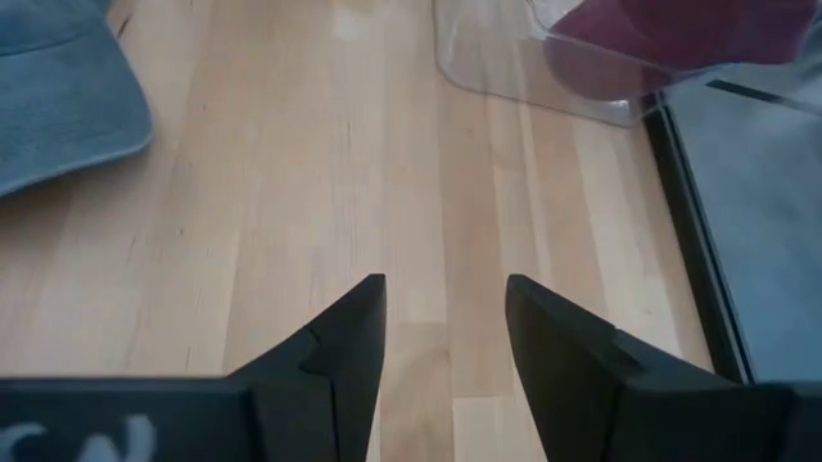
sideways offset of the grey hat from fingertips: 19.1 cm left
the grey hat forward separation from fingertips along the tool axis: 13.2 cm
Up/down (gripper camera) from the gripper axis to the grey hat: up
